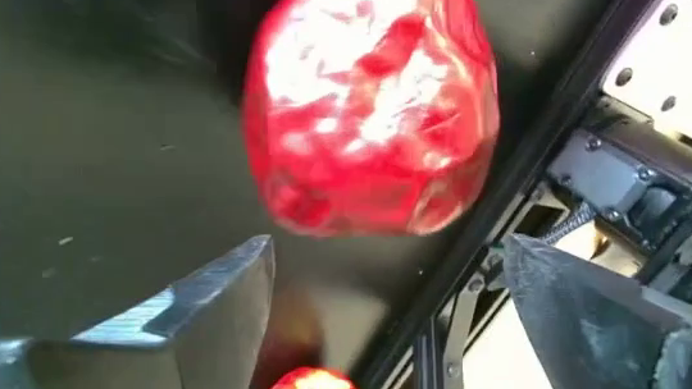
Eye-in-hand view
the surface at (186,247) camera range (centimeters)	17.8
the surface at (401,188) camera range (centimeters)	10.1
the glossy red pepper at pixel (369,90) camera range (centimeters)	9.5
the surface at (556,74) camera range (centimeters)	20.3
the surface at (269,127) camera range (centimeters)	10.1
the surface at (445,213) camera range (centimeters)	11.4
